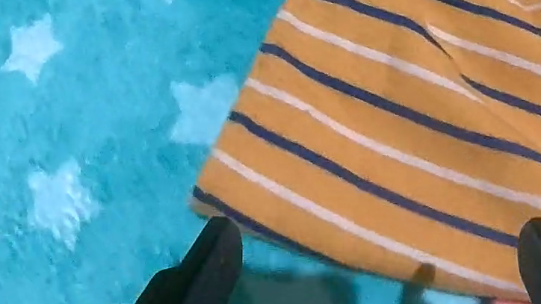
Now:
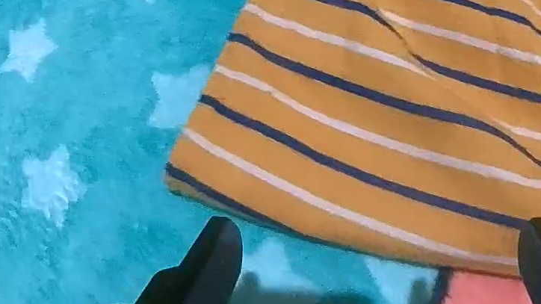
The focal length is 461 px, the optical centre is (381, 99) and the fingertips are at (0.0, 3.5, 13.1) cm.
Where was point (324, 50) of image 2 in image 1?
[366, 66]
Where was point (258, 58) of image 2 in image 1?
[293, 72]
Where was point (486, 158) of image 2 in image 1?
[533, 187]
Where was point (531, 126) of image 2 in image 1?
out of view
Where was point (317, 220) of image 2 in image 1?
[356, 249]
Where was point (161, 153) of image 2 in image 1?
[183, 171]
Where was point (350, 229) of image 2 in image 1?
[392, 259]
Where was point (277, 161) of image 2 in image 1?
[314, 186]
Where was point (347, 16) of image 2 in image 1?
[390, 30]
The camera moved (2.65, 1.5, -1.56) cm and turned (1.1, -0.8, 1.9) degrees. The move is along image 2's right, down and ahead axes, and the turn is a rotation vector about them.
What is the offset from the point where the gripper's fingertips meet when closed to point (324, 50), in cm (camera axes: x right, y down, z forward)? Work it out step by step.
In image 1: (366, 66)
Lens distortion: small
Without the rotation = (366, 66) rotated by (-1.1, 0.8, -1.9) degrees = (372, 75)
Disparity in x = 372 - 324 = 48 px
Pixels from centre = 372 - 381 = -9 px
Depth = (focal length * move right - pixels from centre * move ahead) / disparity = (461 * 2.65 - (-9) * (-1.56)) / 48 = (1221.65 - 14.04) / 48 = 1207.61 / 48 = 25.2 cm
Right of the camera = (x - centre x) * depth / focal length = (324 - 381) * 25.2 / 461 = -3.1 cm
Down from the camera = (y - centre y) * depth / focal length = (50 - 99) * 25.2 / 461 = -2.7 cm
Offset = (right, down, depth) - fingertips = (-3.1, -2.7, 25.2) - (0.0, 3.5, 13.1) = (-3.1, -6.2, 12.1) cm
Between the fingers? no
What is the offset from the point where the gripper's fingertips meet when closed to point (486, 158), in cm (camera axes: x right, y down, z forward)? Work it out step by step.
In image 1: (533, 187)
Lens distortion: too large to triangulate
Depth ≈ 21.6 cm
Right of the camera ≈ 5.0 cm
Down from the camera ≈ 2.9 cm
Offset = (right, down, depth) - fingertips = (5.0, 2.9, 21.6) - (0.0, 3.5, 13.1) = (5.0, -0.6, 8.5) cm
Between the fingers? no
